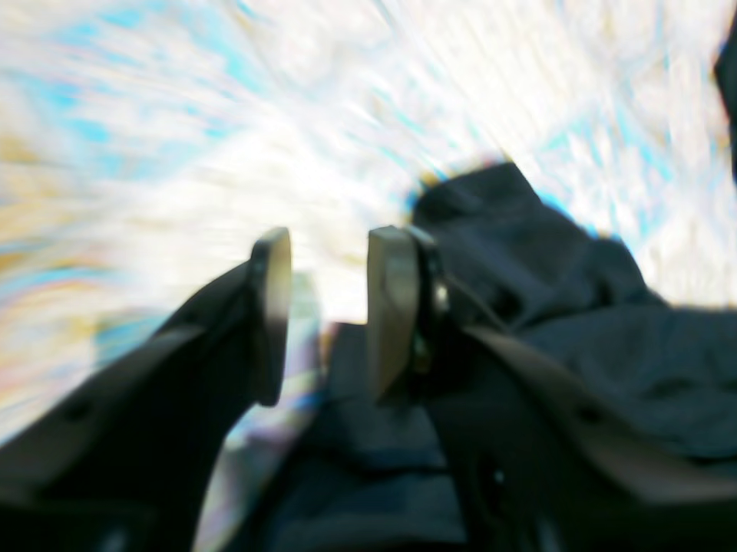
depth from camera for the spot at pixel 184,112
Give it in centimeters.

19.6

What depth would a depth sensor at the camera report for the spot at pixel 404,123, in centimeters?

22.6

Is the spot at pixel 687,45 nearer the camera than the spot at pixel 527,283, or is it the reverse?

spot at pixel 527,283

